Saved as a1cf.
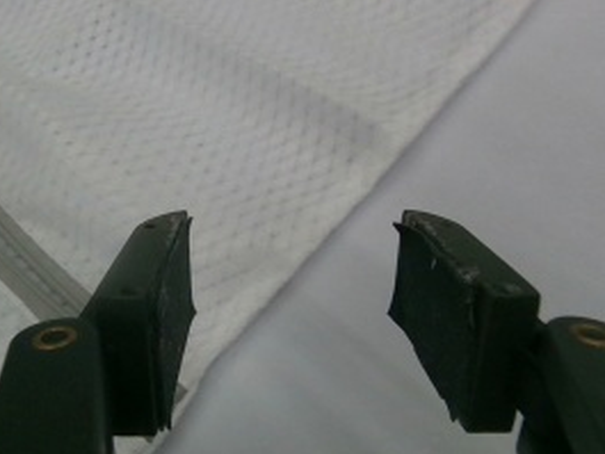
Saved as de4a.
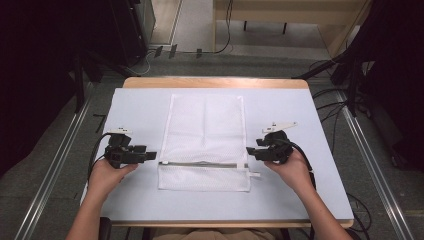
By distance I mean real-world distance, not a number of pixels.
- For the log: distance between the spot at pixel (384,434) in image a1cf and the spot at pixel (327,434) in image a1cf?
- 1.5 cm
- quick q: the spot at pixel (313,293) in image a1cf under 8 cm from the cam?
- No
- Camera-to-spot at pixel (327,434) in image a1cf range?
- 13.6 cm
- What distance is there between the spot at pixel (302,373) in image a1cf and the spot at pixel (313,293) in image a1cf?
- 2.4 cm
